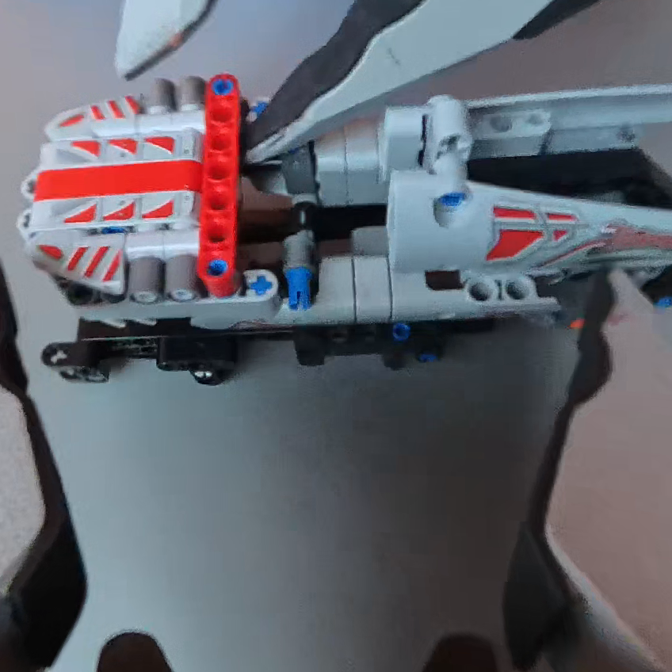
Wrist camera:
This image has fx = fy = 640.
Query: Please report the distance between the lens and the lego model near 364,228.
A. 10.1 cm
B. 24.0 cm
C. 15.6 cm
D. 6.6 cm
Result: C. 15.6 cm
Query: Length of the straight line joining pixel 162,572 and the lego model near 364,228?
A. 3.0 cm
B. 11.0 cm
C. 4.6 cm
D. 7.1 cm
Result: B. 11.0 cm
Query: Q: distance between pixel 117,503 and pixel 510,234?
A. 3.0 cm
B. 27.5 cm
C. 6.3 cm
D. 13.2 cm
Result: D. 13.2 cm
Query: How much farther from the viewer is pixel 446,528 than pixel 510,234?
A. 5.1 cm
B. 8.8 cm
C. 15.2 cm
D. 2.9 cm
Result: A. 5.1 cm
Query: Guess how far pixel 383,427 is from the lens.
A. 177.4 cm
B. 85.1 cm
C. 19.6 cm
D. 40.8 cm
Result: C. 19.6 cm
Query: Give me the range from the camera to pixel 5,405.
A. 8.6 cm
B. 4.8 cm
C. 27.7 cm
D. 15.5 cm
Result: A. 8.6 cm
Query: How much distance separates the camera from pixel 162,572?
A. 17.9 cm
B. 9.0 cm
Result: A. 17.9 cm
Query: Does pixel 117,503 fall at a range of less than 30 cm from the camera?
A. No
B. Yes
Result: B. Yes
